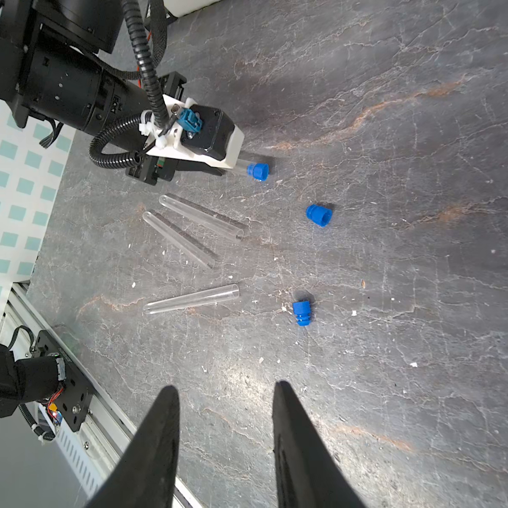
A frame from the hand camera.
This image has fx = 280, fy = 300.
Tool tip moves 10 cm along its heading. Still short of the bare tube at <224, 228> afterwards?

Yep.

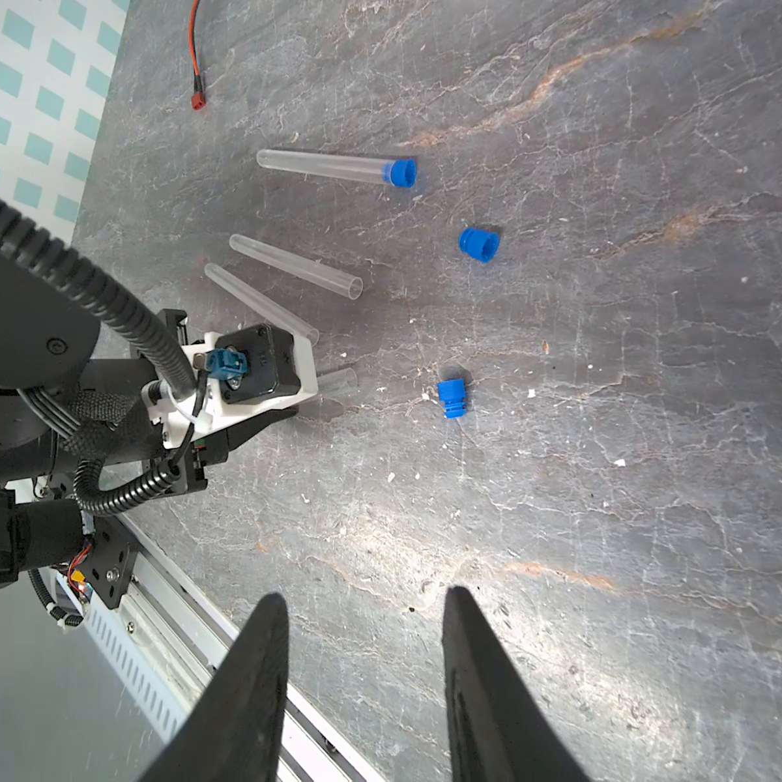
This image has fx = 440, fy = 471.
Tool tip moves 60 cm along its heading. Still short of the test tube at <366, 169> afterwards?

Nope.

